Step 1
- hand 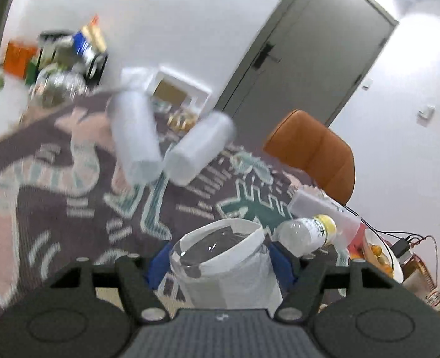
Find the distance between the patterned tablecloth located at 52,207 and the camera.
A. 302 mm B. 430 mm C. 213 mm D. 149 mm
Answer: C. 213 mm
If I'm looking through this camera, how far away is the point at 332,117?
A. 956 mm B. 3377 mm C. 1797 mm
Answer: C. 1797 mm
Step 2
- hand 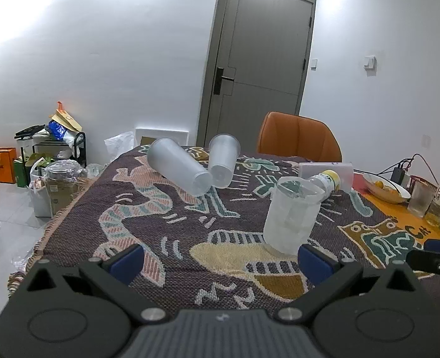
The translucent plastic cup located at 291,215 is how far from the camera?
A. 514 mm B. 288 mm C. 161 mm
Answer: B. 288 mm
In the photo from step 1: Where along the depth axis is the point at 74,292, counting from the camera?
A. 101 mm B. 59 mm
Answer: B. 59 mm
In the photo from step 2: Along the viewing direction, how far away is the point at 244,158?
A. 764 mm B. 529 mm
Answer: A. 764 mm
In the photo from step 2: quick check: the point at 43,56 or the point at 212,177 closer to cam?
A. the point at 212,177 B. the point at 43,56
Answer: A. the point at 212,177
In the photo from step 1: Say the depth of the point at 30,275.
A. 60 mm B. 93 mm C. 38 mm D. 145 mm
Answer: D. 145 mm
